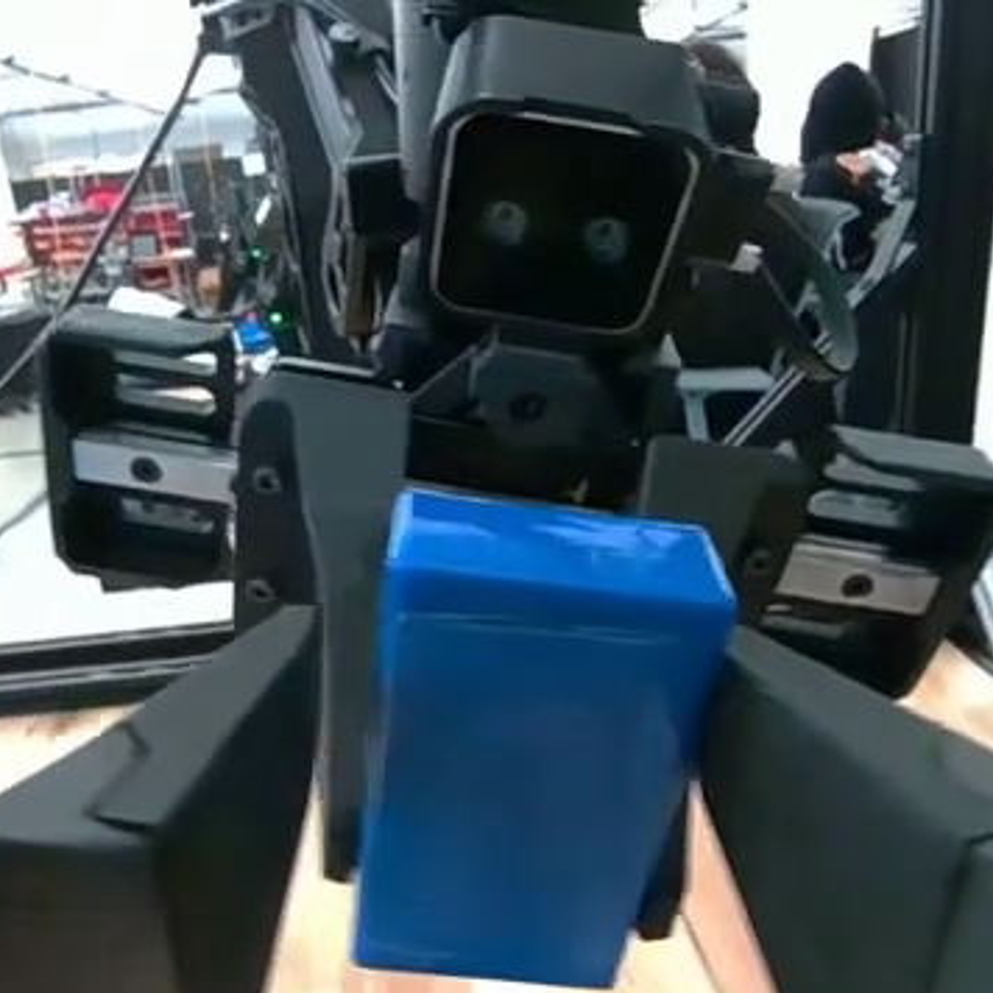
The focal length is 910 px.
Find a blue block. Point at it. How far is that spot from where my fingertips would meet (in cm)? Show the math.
Where the fingertips would meet: at (501, 668), depth: about 11.0 cm
Blue block: at (559, 609), depth: about 9.0 cm
Forward = object depth - fingertip depth = 9.0 - 11.0 = -2.0 cm
Right of the fingertips: about 0.4 cm
Down from the fingertips: about -0.9 cm
Total distance = sqrt(forward^2 + right^2 + down^2) = sqrt((-2.0)^2 + 0.4^2 + (-0.9)^2) = 2.2 cm
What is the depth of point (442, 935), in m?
0.111
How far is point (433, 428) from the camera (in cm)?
17.4
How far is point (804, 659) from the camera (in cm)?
9.0
